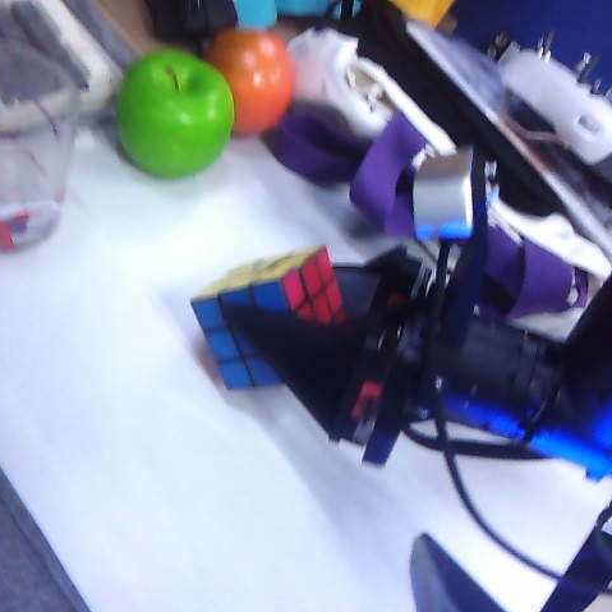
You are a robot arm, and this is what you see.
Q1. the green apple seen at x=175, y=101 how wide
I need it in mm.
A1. It measures about 75 mm.

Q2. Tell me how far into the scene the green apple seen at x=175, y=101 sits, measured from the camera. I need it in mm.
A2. The camera is 362 mm from the green apple seen at x=175, y=101.

